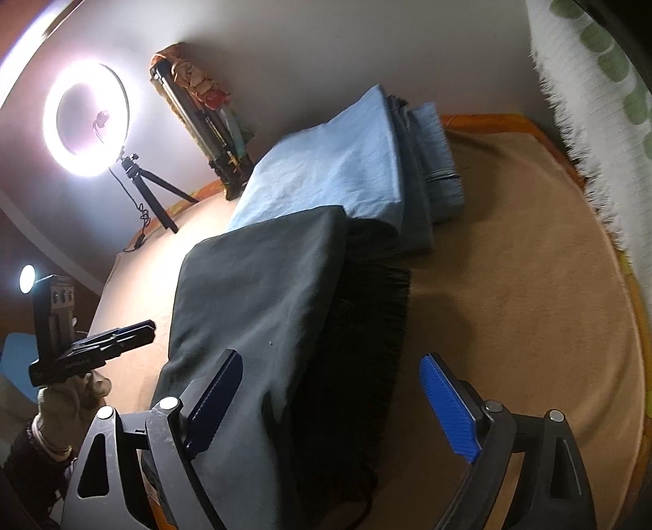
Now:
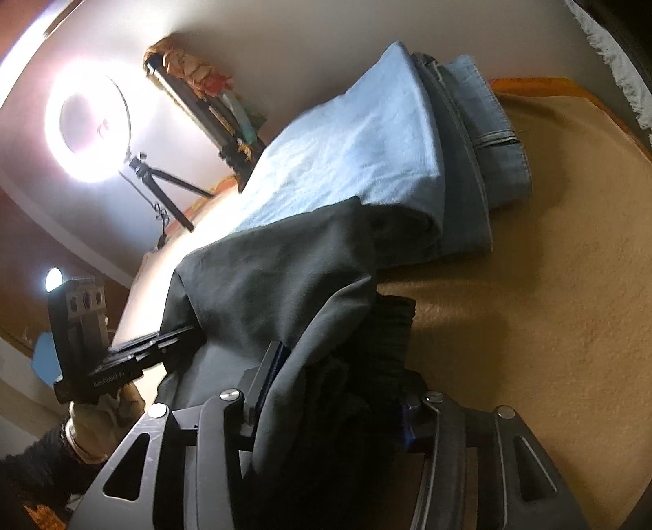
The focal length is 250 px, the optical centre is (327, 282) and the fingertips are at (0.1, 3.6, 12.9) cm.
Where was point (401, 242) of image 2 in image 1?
[373, 243]
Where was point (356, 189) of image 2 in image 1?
[346, 207]
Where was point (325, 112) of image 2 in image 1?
[310, 137]
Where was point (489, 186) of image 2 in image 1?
[433, 207]
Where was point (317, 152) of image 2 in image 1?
[306, 172]
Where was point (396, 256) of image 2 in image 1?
[367, 253]
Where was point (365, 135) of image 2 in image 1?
[348, 166]
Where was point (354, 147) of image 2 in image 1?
[339, 175]
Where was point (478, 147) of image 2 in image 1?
[428, 180]
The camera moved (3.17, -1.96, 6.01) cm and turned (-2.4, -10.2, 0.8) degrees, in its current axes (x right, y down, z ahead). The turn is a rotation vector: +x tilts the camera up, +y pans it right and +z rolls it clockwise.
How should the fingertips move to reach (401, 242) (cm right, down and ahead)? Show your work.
Same point in image 1: (373, 243)
Lens distortion: small
With the camera's turn undone = (373, 243) rotated by (2.4, 10.2, -0.8) degrees = (421, 229)
Shift in x = 421 - 401 = 20 px
Pixels from centre = 421 - 327 = 94 px
Depth = (focal length * move right - pixels from centre * move ahead) / shift = (250 * 3.17 - 94 * 6.01) / 20 = (792.5 - 564.94) / 20 = 227.56 / 20 = 11.4 cm
Right of the camera: about 3.5 cm
Down from the camera: about -1.9 cm
Offset = (right, down, depth) - fingertips = (3.5, -1.9, 11.4) - (0.1, 3.6, 12.9) = (3.4, -5.5, -1.5) cm
Between the fingers? no
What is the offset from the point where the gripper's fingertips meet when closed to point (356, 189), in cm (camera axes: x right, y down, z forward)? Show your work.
Same point in image 1: (346, 207)
Lens distortion: small
With the camera's turn undone = (346, 207) rotated by (2.4, 10.2, -0.8) degrees = (391, 192)
Shift in x = 391 - 356 = 35 px
Pixels from centre = 391 - 327 = 64 px
Depth = (focal length * move right - pixels from centre * move ahead) / shift = (250 * 3.17 - 64 * 6.01) / 35 = (792.5 - 384.64) / 35 = 407.86 / 35 = 11.7 cm
Right of the camera: about 1.4 cm
Down from the camera: about -4.5 cm
Offset = (right, down, depth) - fingertips = (1.4, -4.5, 11.7) - (0.1, 3.6, 12.9) = (1.3, -8.1, -1.2) cm
Between the fingers? no
